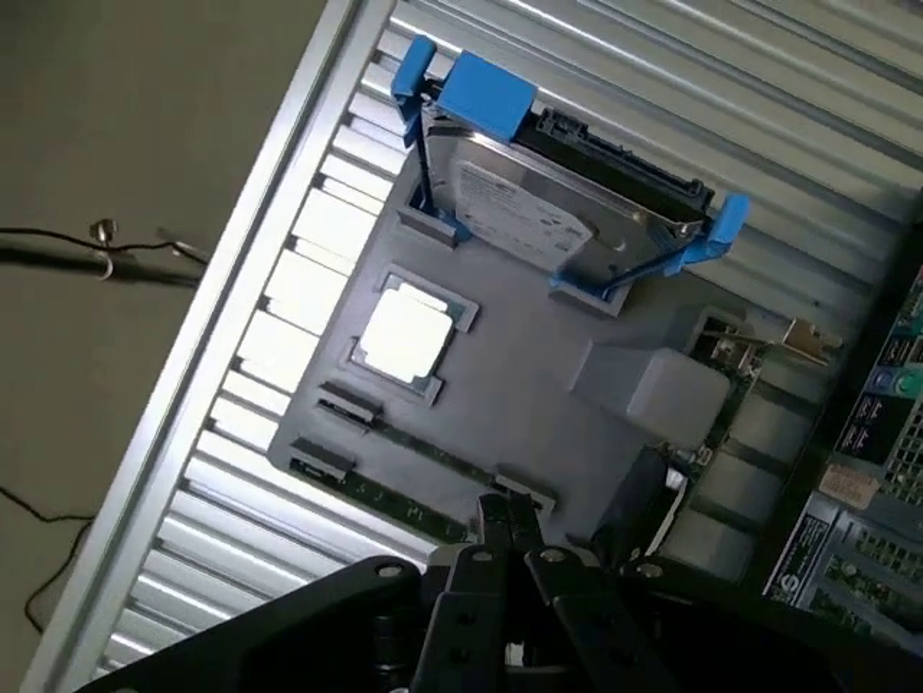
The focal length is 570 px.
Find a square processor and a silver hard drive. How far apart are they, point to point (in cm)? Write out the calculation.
Square processor: pixel (408, 328), depth ≈ 31.3 cm
Silver hard drive: pixel (548, 215), depth ≈ 21.8 cm
Offset across the image ≈ 7.4 cm
Depth offset = 31.3 - 21.8 = 9.5 cm
Straight-line distance = √(offset across the image² + depth offset²) = √(7.4² + 9.5²) = 12.0 cm
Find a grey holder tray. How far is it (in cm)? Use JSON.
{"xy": [548, 390], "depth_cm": 32.7}
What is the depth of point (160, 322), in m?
1.148
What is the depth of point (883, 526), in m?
0.270
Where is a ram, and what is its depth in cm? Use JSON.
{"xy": [385, 500], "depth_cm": 31.8}
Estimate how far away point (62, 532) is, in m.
1.172
